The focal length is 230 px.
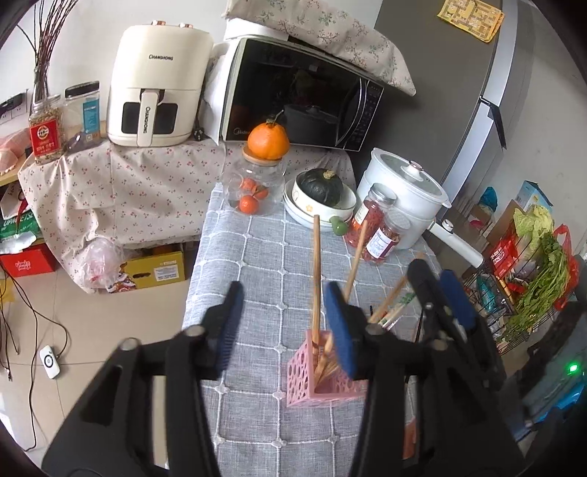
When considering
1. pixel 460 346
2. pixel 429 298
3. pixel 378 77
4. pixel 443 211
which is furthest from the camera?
pixel 443 211

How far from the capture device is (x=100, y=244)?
1.318ft

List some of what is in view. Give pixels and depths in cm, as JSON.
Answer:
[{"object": "pink perforated utensil holder", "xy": [323, 371], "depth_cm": 20.4}, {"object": "dark squash", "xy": [321, 194], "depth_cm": 46.7}, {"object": "grey quilted tablecloth", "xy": [257, 263], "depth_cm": 38.9}, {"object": "air fryer", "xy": [157, 88], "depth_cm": 34.0}, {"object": "white electric pot", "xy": [407, 190], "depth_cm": 42.1}]

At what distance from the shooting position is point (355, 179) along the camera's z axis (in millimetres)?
825

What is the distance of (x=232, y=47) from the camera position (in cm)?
34.6

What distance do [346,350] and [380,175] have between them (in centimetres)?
46.3

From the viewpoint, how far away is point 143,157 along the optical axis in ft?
1.388

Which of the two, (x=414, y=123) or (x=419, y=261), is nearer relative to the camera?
(x=419, y=261)

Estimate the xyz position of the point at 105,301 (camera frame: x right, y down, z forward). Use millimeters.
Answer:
(-545, 212, 506)

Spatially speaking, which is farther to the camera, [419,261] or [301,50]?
[301,50]

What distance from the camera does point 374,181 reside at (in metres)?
0.481

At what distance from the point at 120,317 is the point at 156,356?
0.638m

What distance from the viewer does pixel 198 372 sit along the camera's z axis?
61mm

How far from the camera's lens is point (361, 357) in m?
0.070

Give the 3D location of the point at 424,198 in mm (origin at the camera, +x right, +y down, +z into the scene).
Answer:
(299, -71, 411)

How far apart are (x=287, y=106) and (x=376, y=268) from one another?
42.3 centimetres

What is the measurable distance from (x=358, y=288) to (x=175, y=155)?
0.494 m

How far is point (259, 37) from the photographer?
32.0 centimetres
